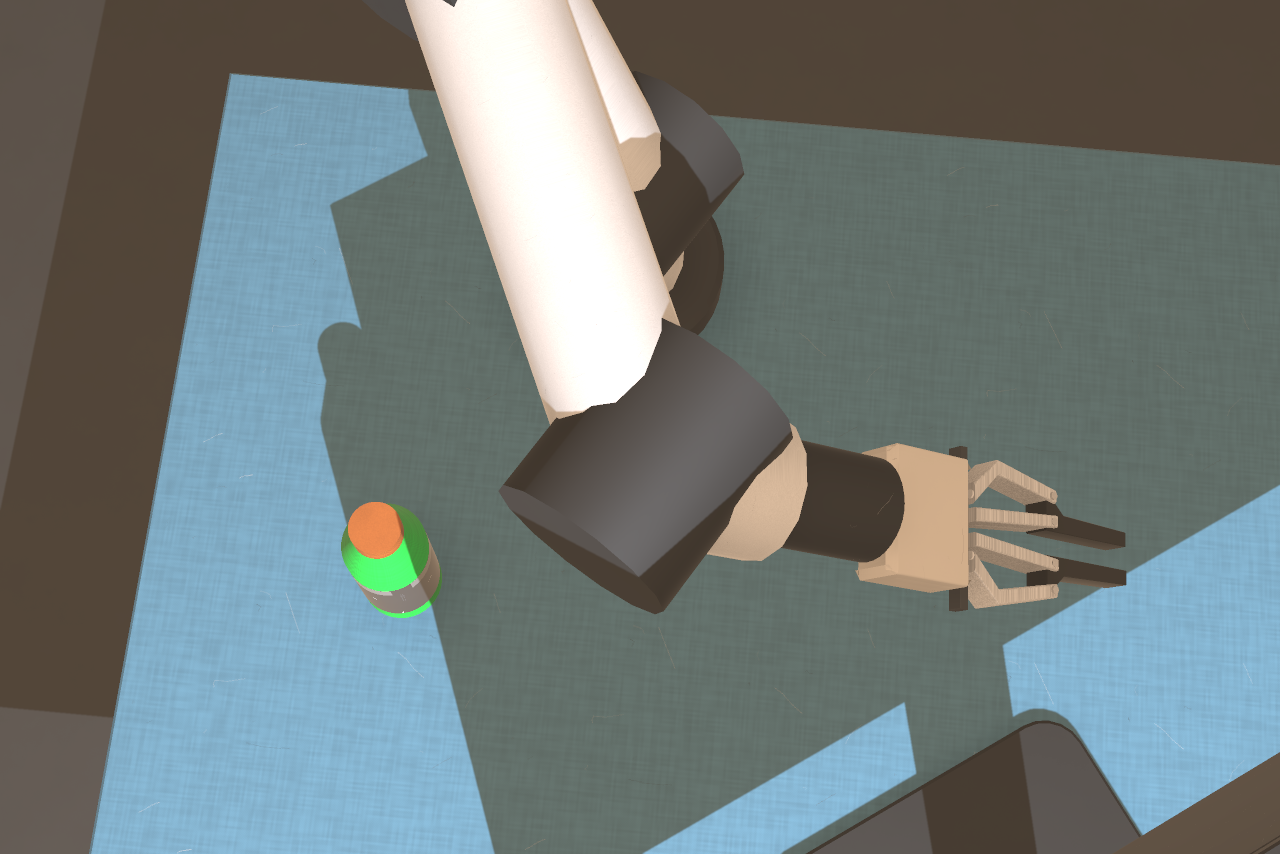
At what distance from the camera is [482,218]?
2.854 feet

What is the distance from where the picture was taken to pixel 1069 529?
101.9cm

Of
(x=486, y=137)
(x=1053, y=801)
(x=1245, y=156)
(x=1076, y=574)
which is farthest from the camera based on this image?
(x=1245, y=156)

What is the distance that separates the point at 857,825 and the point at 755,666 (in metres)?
0.12

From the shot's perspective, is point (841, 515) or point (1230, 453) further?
point (1230, 453)

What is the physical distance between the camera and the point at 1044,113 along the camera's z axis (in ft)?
6.67

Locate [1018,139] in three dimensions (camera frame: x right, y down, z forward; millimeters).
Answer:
(429, -326, 2025)

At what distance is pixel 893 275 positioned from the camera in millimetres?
1194

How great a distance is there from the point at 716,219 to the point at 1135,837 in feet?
1.56

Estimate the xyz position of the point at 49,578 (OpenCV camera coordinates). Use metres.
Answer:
(-0.616, 0.158, 1.864)

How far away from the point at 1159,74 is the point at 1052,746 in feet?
3.88

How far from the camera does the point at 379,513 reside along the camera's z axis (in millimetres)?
1004

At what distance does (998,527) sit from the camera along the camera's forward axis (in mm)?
1002

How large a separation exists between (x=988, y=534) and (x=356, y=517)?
1.334 ft

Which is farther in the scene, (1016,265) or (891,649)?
(1016,265)

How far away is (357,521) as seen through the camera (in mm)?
1003

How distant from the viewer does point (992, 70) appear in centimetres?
205.0
